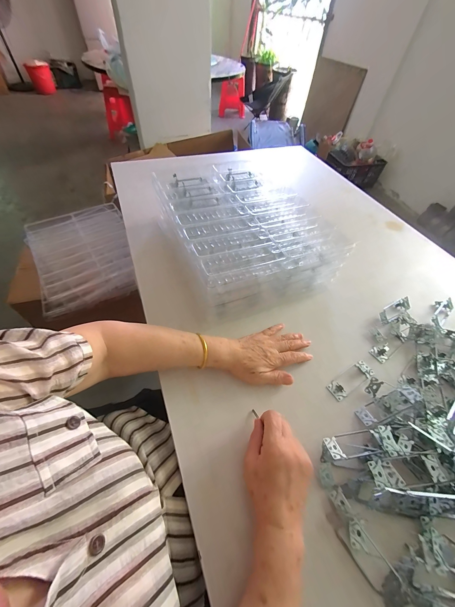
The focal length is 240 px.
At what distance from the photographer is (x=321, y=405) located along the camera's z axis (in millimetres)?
437

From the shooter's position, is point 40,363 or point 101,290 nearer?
point 40,363

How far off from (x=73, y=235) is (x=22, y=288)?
0.283 meters

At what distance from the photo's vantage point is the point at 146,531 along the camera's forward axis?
0.225 metres

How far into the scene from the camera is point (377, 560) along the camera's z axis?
31.0cm

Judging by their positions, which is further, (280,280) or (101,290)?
(101,290)

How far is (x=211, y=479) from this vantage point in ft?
1.210

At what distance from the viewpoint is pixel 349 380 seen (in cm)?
46.8

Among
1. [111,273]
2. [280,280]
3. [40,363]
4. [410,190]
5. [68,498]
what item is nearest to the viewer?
[68,498]

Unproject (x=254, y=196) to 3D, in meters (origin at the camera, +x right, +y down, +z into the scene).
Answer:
(0.072, -0.291, 0.642)

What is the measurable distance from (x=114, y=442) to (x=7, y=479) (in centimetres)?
9.8

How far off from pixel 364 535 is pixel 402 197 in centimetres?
267.2

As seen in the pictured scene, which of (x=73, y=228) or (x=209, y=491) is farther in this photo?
(x=73, y=228)

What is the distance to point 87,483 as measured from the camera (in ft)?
0.685

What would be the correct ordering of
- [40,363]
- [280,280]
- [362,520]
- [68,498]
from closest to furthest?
[68,498] → [40,363] → [362,520] → [280,280]

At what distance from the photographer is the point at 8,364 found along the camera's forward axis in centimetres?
23.8

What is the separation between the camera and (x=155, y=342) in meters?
0.394

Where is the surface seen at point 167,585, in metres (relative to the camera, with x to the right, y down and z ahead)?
(-0.053, 0.248, 0.209)

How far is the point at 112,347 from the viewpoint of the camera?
14.60 inches

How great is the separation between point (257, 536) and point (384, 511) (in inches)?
7.73

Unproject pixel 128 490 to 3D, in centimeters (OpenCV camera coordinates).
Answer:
(-9.7, 18.3, 23.3)

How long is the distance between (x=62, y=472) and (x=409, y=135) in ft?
9.354

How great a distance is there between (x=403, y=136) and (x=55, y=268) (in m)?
2.691
